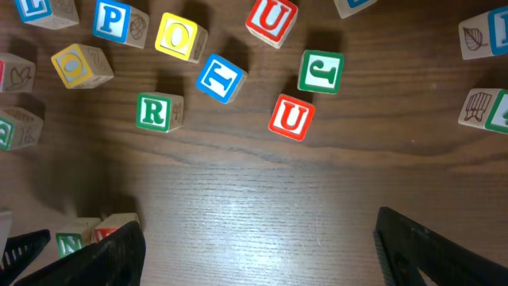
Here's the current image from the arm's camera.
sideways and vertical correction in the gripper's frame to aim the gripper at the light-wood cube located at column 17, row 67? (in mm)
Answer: The gripper should go 220 mm left and 35 mm up.
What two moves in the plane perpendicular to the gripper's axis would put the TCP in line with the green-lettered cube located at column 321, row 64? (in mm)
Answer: Move 53 mm right and 43 mm up.
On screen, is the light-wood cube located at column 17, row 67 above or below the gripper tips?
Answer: In the picture, the light-wood cube located at column 17, row 67 is above the gripper tips.
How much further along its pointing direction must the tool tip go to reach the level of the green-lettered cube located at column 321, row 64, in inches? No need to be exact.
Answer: About 5 in.
